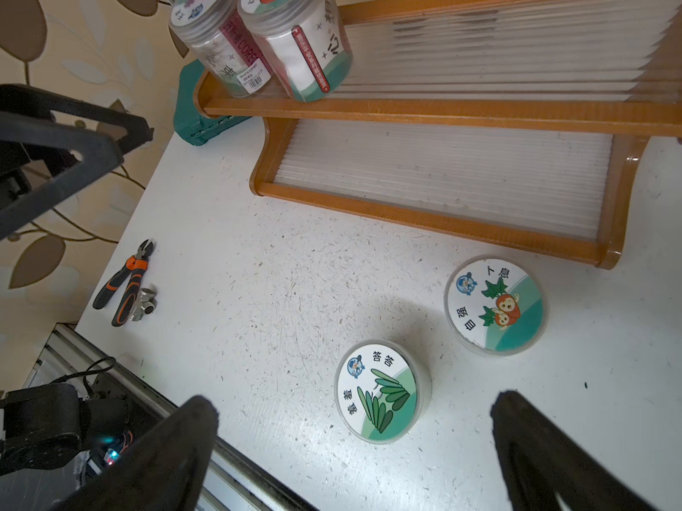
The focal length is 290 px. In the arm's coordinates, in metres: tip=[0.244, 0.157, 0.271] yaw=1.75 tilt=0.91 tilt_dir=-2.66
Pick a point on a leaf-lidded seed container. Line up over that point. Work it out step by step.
Leaf-lidded seed container: pixel (382, 380)
Going straight down, the gripper lands at: (422, 389)
Offset right in the picture ≈ -0.034 m
Offset up in the picture ≈ 0.006 m
Picture right, in the arm's axes = (cos(yaw), sin(yaw)) = (cos(1.75), sin(1.75)) = (-0.178, 0.984)
Picture up, in the arm's axes = (-sin(yaw), cos(yaw)) = (-0.984, -0.178)
Move = offset right × picture right + offset up × picture up = -0.034 × (-0.178, 0.984) + 0.006 × (-0.984, -0.178) = (0.000, -0.035) m
Goal = tip + move = (0.244, 0.157) + (0.000, -0.035) = (0.244, 0.122) m
Length of the move = √(0.000² + (-0.035)²) = 0.035 m
Already lined up (within 0.02 m)? 0.035 ≥ 0.02, so no
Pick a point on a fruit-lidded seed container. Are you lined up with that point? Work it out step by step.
Fruit-lidded seed container: pixel (297, 29)
Going straight down, the gripper lands at: (422, 389)
Offset right in the picture ≈ -0.063 m
Offset up in the picture ≈ 0.265 m
Picture right, in the arm's axes = (cos(yaw), sin(yaw)) = (cos(1.75), sin(1.75)) = (-0.178, 0.984)
Picture up, in the arm's axes = (-sin(yaw), cos(yaw)) = (-0.984, -0.178)
Move = offset right × picture right + offset up × picture up = -0.063 × (-0.178, 0.984) + 0.265 × (-0.984, -0.178) = (-0.250, -0.109) m
Goal = tip + move = (0.244, 0.157) + (-0.250, -0.109) = (-0.006, 0.048) m
Length of the move = √((-0.250)² + (-0.109)²) = 0.273 m
Lined up (within 0.02 m)? 0.273 ≥ 0.02, so no
